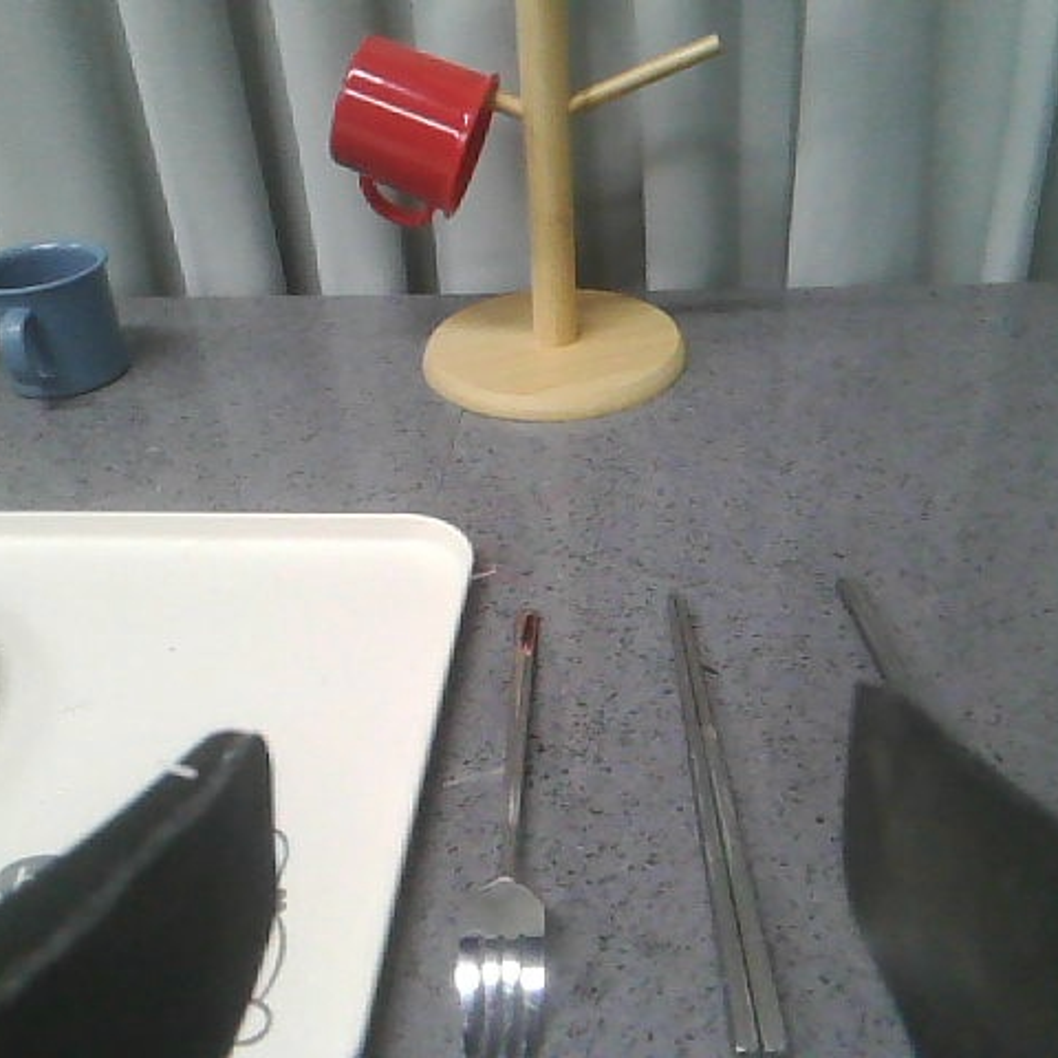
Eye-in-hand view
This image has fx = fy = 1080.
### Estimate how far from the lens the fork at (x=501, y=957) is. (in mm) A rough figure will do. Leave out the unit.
303

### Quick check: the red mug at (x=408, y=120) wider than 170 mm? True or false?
False

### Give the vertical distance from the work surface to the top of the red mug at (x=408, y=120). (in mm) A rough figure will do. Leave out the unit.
164

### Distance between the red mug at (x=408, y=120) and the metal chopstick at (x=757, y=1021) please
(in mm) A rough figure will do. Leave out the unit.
426

